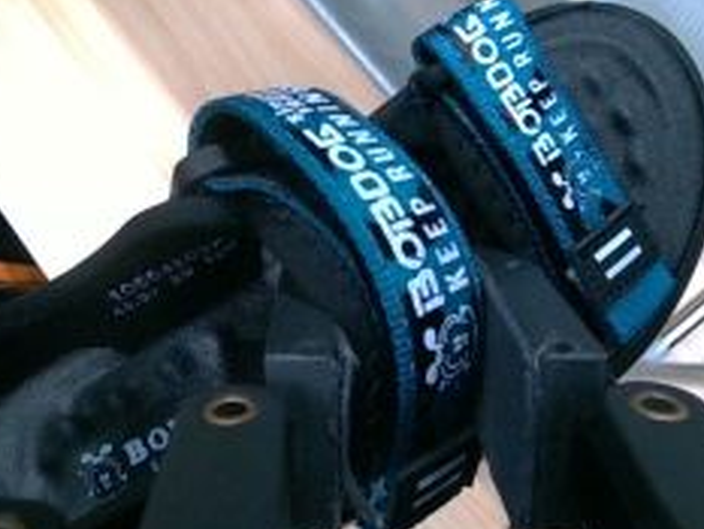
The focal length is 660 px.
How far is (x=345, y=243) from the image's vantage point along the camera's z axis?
0.267ft

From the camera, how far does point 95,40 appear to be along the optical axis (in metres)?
0.38

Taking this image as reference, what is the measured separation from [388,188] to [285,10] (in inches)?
12.83

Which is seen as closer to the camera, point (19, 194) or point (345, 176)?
point (345, 176)

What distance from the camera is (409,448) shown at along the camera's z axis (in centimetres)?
8.5

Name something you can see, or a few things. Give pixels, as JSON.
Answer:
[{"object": "black sandal", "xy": [342, 346]}]

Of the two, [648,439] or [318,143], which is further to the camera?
[318,143]

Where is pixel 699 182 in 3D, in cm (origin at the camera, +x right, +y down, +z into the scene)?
(6.2, -1.5, 11.7)

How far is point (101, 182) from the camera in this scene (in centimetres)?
36.5

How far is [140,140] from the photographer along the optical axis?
36.8 cm

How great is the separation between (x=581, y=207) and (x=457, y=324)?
3.0cm

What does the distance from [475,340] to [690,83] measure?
73 mm

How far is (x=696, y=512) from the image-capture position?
56 mm

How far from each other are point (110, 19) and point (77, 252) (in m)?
0.14

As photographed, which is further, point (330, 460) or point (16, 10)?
point (16, 10)

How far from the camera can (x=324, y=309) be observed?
0.09m

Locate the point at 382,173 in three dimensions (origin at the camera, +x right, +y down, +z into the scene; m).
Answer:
(0.004, -0.012, 0.085)

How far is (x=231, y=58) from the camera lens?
37.3cm
